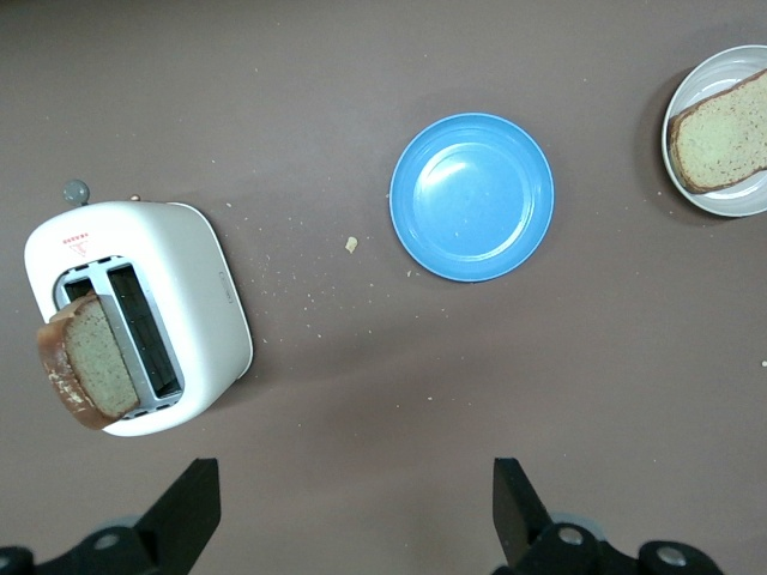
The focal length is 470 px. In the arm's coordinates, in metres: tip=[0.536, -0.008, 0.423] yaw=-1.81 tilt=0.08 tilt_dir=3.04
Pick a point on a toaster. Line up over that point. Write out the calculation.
Toaster: at (150, 256)
Spot straight below the gripper: (375, 285)
Gap right in the picture ≈ -0.201 m
Gap up in the picture ≈ 0.055 m
Picture right, in the arm's axes = (cos(yaw), sin(yaw)) = (cos(-1.81), sin(-1.81)) = (-0.237, -0.972)
Picture up, in the arm's axes = (-sin(yaw), cos(yaw)) = (0.972, -0.237)
Move = gap right · picture right + gap up · picture up = -0.201 · (-0.237, -0.972) + 0.055 · (0.972, -0.237) = (0.101, 0.182) m
Goal = tip + move = (0.536, -0.008) + (0.101, 0.182) = (0.637, 0.174) m
Length of the move = √(0.101² + 0.182²) = 0.208 m
Lined up to begin with (within 0.02 m)? 0.208 ≥ 0.02, so no
